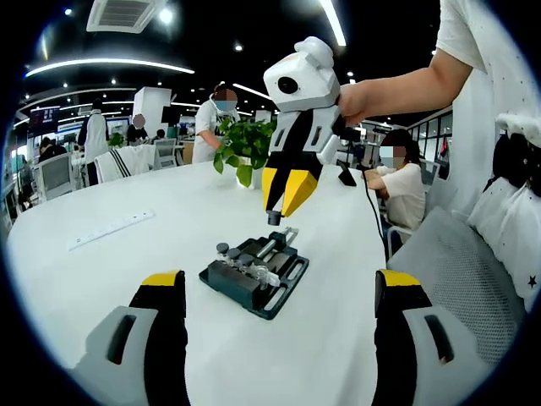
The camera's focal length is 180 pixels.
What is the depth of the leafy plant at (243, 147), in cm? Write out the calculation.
Physical span ≈ 24.9 cm
Endpoints: (238, 181), (248, 120)
Apparent span = √((248 − 238)² + (181 − 120)²) = 62 px
Distance from the camera = focal length × physical span / apparent span = 180 × 24.9 / 62 = 72.3 cm
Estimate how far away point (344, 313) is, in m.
0.205
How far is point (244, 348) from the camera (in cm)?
14.7
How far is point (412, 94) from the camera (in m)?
0.182
